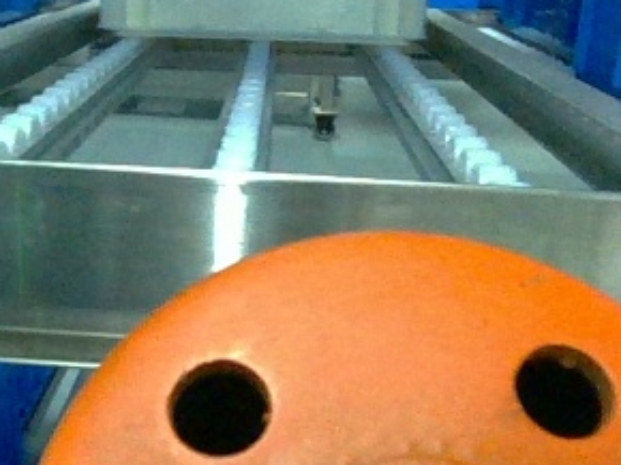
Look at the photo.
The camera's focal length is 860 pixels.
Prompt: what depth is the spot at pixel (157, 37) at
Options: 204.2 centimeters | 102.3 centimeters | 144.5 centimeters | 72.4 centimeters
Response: 102.3 centimeters

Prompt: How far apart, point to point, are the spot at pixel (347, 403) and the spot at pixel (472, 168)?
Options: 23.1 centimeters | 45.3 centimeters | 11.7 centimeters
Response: 45.3 centimeters

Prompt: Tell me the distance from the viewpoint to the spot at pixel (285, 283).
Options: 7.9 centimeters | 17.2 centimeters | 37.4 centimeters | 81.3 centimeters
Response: 7.9 centimeters

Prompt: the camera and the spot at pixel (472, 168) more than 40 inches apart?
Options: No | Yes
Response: No

